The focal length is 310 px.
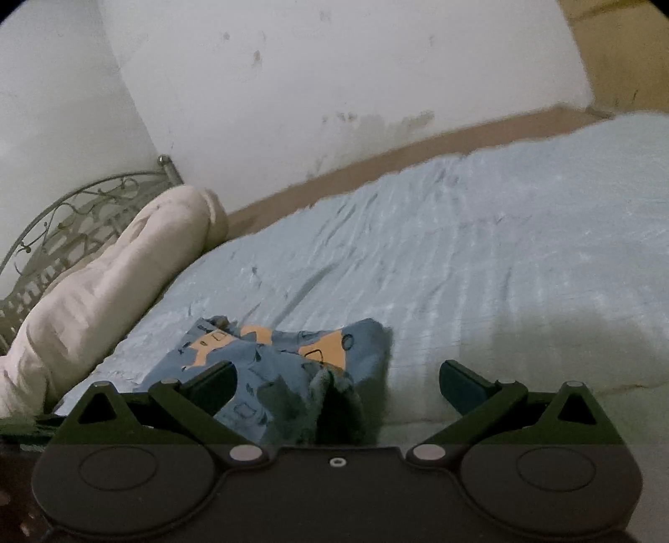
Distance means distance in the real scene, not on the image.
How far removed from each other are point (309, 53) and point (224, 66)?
484 mm

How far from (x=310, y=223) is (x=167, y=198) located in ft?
2.225

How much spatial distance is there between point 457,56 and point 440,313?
126.8 centimetres

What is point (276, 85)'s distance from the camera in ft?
4.116

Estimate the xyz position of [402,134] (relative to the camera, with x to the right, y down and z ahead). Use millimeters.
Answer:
(280, -671, 1243)

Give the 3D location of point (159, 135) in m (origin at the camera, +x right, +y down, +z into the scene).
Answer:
(-1.158, -0.980, 1.619)

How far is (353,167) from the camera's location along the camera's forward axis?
1.256 meters

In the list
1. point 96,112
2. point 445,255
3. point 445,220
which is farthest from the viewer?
point 96,112

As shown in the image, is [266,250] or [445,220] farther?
[266,250]

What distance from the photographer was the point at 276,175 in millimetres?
1573

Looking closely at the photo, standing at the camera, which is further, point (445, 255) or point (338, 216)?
point (338, 216)

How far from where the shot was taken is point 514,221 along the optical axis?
0.260 m

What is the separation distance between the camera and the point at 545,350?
5.34 inches

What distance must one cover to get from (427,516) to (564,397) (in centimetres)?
5.9

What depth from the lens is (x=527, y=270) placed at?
0.654 ft

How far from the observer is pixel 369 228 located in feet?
1.329

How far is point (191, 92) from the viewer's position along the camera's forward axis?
4.522 feet

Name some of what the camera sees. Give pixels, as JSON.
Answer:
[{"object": "pants", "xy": [334, 401]}]
